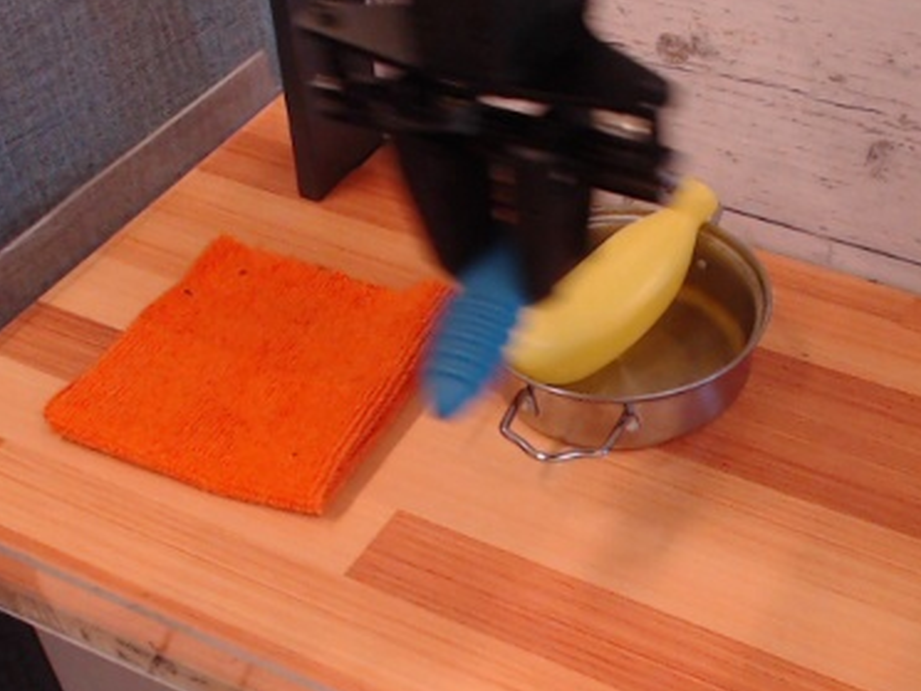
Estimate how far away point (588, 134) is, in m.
0.379
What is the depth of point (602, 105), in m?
0.358
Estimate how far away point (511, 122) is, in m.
0.385
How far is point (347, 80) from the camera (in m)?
0.401
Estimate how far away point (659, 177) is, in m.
0.369
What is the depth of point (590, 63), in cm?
36.8
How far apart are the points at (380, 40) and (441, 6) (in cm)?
3.2
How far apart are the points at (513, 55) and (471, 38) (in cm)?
1.1
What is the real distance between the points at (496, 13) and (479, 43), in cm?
1.1
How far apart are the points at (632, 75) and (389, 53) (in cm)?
6.3
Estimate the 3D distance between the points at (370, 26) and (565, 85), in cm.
6.2
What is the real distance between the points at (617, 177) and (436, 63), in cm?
5.2
